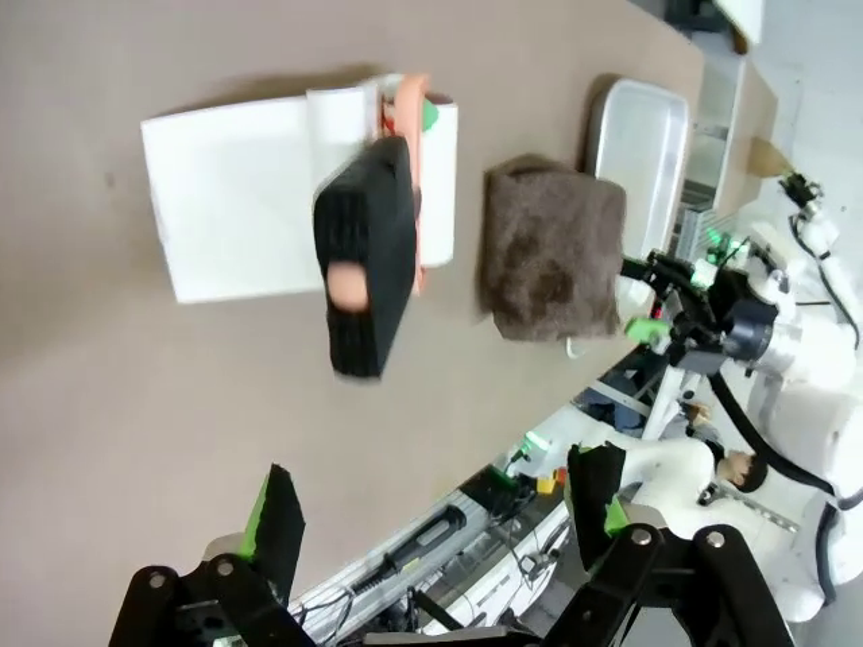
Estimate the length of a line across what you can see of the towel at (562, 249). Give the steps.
Physical size ≈ 12.4 cm
Opposite edges: (484, 245), (620, 252)
Size in pixels = √((620 - 484)² + (252 - 245)²) = 136 px
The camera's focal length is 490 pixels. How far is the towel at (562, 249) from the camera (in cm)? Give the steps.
Depth = focal length × physical size / size in pixels = 490 × 12.4 / 136 = 44.7 cm
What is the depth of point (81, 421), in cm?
22.0
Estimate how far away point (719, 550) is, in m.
0.091
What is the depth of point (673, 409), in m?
2.201
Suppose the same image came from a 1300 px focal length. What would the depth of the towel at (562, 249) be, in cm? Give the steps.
Depth = focal length × physical size / size in pixels = 1300 × 12.4 / 136 = 118.5 cm
